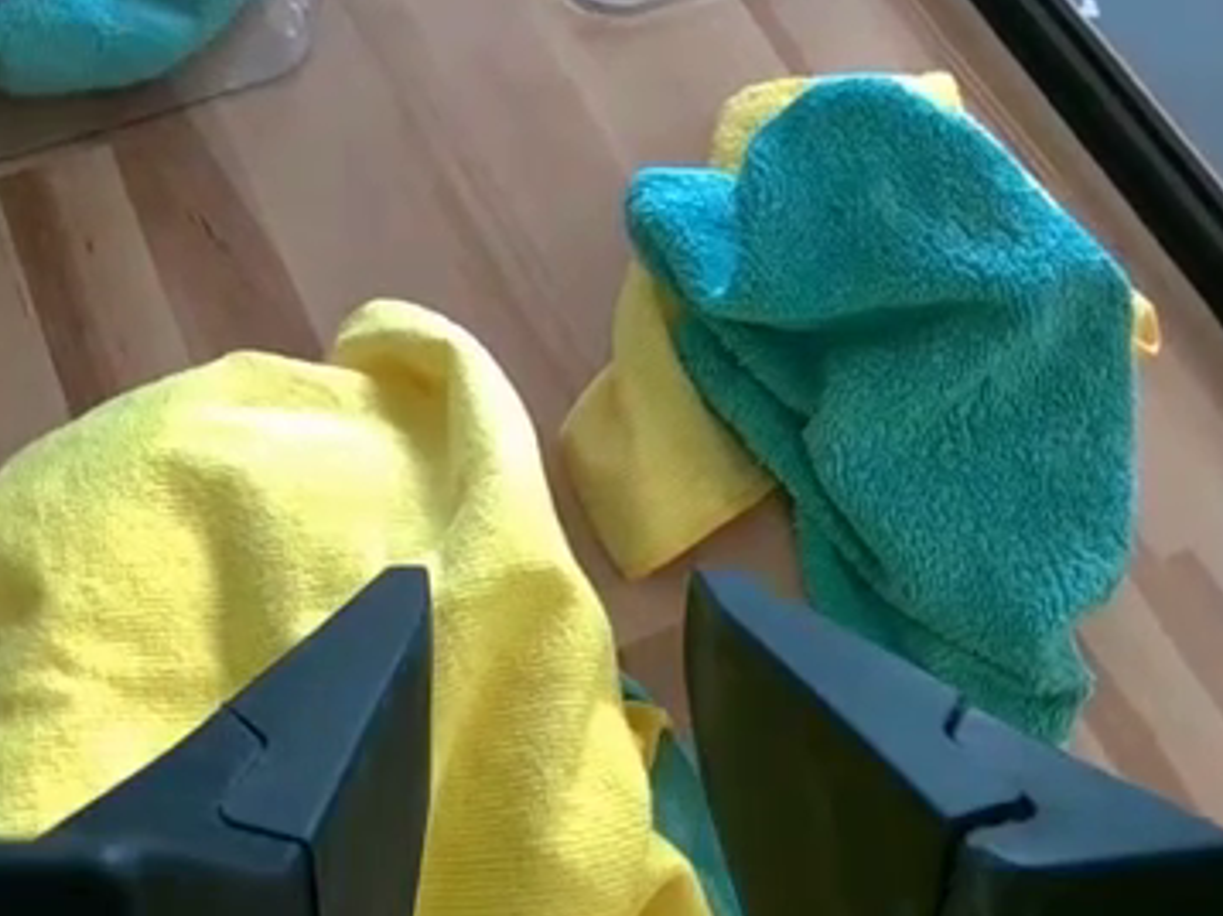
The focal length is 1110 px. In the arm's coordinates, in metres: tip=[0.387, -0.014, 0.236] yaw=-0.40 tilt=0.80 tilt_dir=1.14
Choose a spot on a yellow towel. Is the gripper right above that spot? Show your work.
Yellow towel: at (210, 593)
Spot straight below the gripper: (491, 798)
Error right in the picture ≈ -0.072 m
Error up in the picture ≈ 0.051 m
Picture right, in the arm's axes = (cos(yaw), sin(yaw)) = (cos(-0.40), sin(-0.40)) = (0.921, -0.389)
Picture up, in the arm's axes = (-sin(yaw), cos(yaw)) = (0.389, 0.921)
Move = error right * picture right + error up * picture up = -0.072 * (0.921, -0.389) + 0.051 * (0.389, 0.921) = (-0.046, 0.075) m
Target = tip + move = (0.387, -0.014) + (-0.046, 0.075) = (0.341, 0.061) m
Distance to move = sqrt((-0.046)^2 + 0.075^2) = 0.088 m
Lined up (within 0.02 m)? 0.088 >= 0.02, so no
